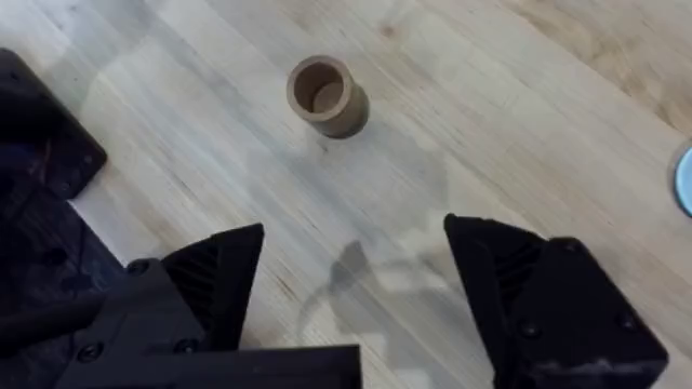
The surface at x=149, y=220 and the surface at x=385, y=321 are 26.6cm apart.
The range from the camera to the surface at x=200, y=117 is 41.8cm.
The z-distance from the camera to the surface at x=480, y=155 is 35.9cm.
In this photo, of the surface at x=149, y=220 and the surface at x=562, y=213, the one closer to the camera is the surface at x=562, y=213.
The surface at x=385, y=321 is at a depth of 36.2cm.
